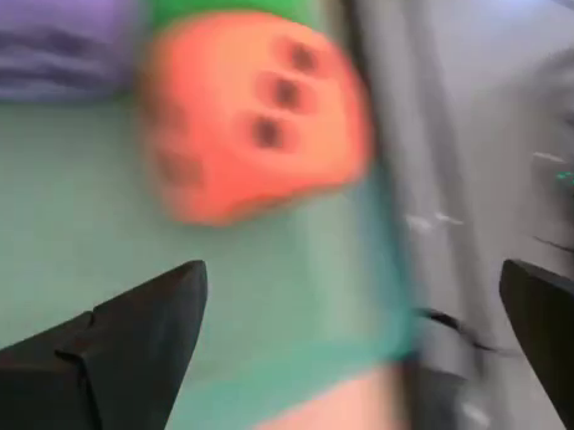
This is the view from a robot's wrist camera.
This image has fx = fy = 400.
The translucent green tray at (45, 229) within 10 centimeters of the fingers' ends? No
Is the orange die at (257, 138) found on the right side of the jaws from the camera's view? No
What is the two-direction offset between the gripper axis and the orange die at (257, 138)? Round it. Left by 3 centimeters; up by 3 centimeters
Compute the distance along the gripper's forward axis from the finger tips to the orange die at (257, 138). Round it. Approximately 6 centimeters
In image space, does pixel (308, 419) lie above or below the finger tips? Below
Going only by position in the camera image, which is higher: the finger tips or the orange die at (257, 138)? The orange die at (257, 138)
